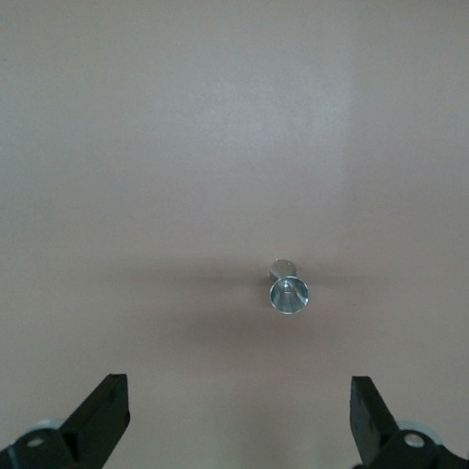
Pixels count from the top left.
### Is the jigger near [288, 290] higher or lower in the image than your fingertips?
Higher.

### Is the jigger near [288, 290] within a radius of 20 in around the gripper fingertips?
Yes.

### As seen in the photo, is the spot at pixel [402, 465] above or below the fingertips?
Below.

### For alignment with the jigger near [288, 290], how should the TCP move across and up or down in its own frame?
Right by 1.5 in; down by 1.1 in.

